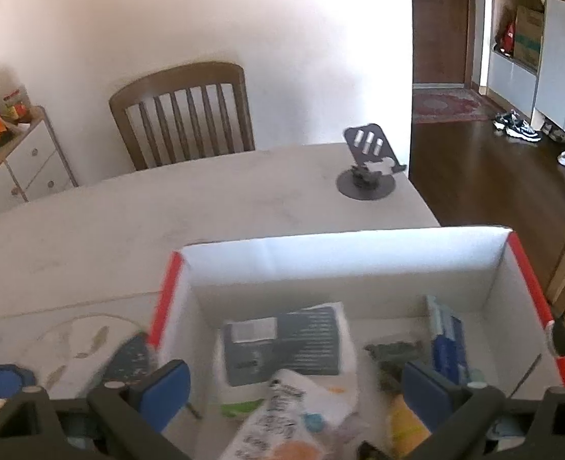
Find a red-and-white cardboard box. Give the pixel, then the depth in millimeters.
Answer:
(347, 244), 299 millimeters

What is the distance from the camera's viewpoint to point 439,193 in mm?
1752

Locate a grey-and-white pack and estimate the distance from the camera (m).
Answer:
[286, 342], 0.285 m

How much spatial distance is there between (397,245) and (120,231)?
41.2cm

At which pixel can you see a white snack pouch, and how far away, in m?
(286,418), 0.231 m

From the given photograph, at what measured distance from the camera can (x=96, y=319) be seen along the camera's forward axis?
41.1 centimetres

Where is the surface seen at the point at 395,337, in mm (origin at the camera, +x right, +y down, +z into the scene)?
(106, 99, 334)

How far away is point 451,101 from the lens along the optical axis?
2.56m

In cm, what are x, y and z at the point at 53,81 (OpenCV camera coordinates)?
(-80.7, -55.1, 110.1)

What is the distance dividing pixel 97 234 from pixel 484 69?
3.02 metres

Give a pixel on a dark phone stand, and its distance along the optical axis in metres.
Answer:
[370, 162], 0.480 metres

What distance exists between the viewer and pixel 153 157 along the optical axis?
4.264ft

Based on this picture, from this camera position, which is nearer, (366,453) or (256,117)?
(366,453)

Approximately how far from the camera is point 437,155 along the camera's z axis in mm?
2021

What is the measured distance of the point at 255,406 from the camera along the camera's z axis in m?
0.27

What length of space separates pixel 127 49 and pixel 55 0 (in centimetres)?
33.2

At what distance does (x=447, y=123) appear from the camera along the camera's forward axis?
2.31 m

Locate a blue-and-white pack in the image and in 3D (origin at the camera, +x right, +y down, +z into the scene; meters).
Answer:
[447,342], at (0.139, 0.092, 0.289)

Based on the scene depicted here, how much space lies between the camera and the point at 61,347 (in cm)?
38.4

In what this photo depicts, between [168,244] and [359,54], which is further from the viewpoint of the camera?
[359,54]

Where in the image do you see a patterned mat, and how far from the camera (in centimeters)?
(76, 347), 38.2 centimeters

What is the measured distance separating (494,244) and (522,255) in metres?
0.03

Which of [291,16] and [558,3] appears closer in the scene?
[291,16]
